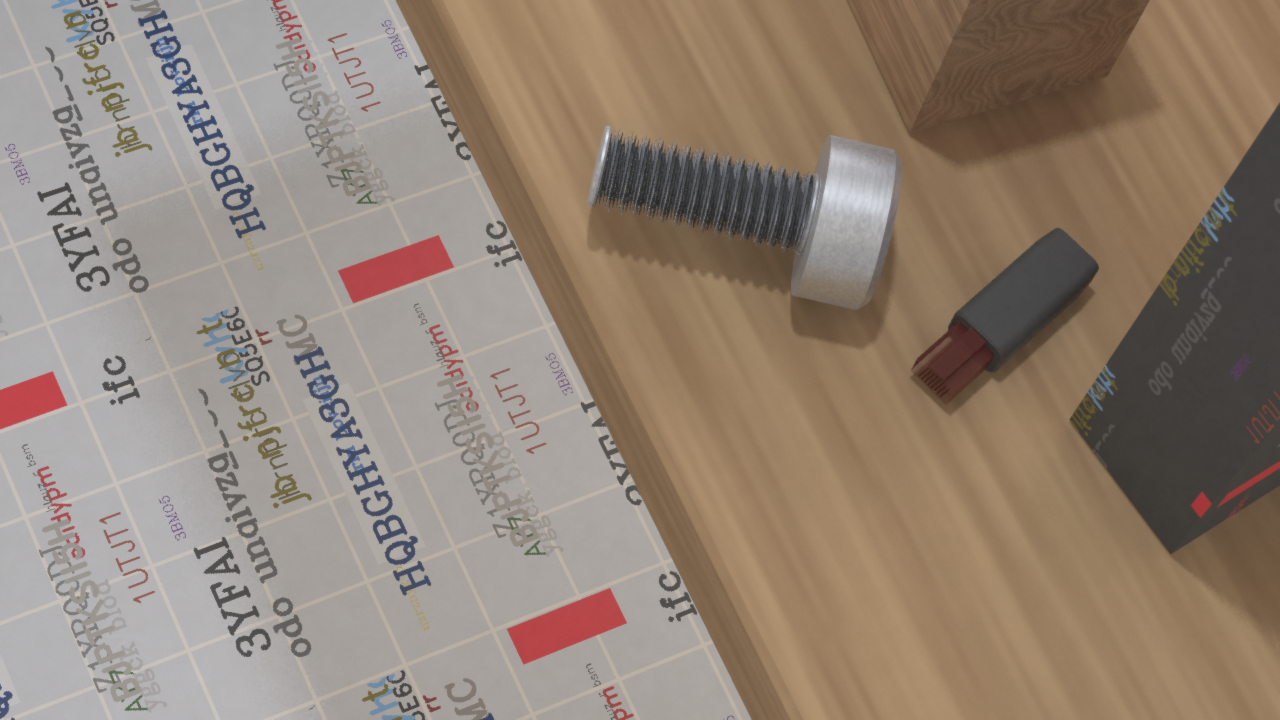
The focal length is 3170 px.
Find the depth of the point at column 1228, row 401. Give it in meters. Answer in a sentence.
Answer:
The point at column 1228, row 401 appears at a camera distance of 0.674 metres.
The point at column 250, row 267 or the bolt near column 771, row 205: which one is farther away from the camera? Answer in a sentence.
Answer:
Of the point at column 250, row 267 and the bolt near column 771, row 205, the camera is farther from the point at column 250, row 267.
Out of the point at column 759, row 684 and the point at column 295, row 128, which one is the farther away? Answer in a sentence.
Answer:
Between the point at column 759, row 684 and the point at column 295, row 128, the one lying at greater depth is the point at column 295, row 128.
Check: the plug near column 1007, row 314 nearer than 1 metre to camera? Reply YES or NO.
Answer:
YES.
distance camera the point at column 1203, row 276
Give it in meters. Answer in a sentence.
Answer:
The point at column 1203, row 276 lies at roughly 0.659 metres from the camera.
